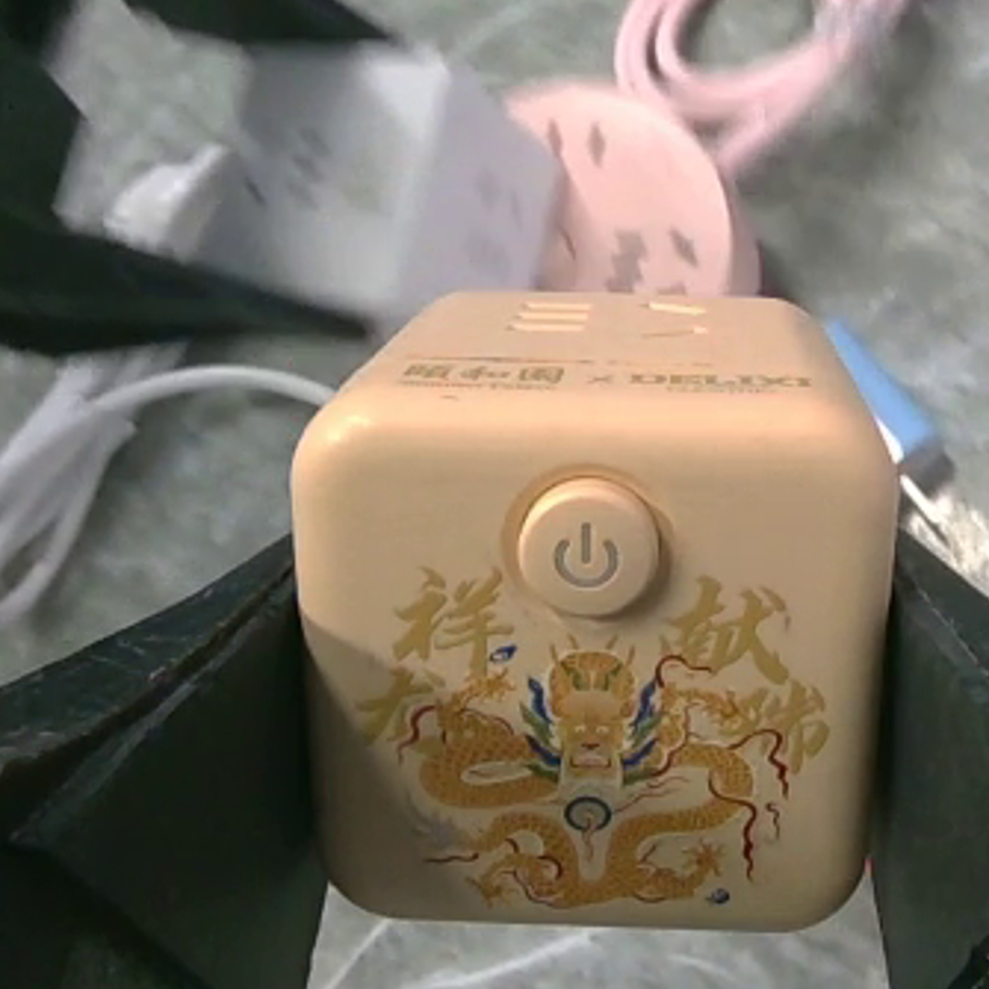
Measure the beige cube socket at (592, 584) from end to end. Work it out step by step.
Real size ≈ 7.0 cm
Edge pixels: (584, 923), (599, 297)
Apparent size = √((599 − 584)² + (923 − 297)²) = 626 px
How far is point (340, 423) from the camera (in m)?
0.104
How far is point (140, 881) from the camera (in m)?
0.083
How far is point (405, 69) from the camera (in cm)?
26.0
